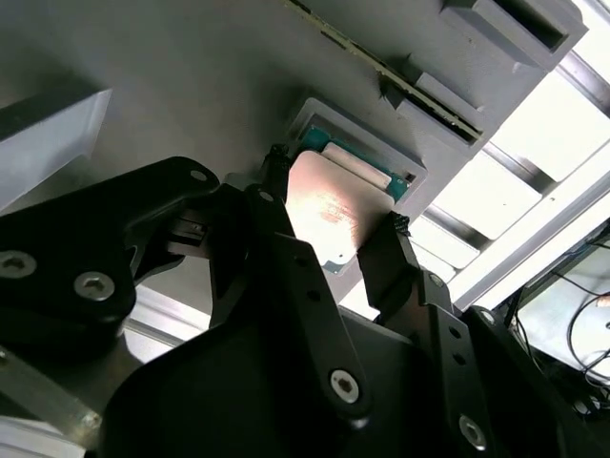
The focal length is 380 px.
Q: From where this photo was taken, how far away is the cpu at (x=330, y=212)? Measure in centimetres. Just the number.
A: 14.6
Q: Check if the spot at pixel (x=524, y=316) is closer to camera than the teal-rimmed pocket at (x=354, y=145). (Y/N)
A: N.
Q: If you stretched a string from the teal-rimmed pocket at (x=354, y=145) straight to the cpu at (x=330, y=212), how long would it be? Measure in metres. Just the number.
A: 0.028
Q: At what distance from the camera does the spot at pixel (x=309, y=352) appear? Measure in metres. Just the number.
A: 0.064
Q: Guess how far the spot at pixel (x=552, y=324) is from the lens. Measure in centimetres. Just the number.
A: 122.8
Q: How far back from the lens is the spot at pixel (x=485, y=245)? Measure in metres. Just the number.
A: 0.197
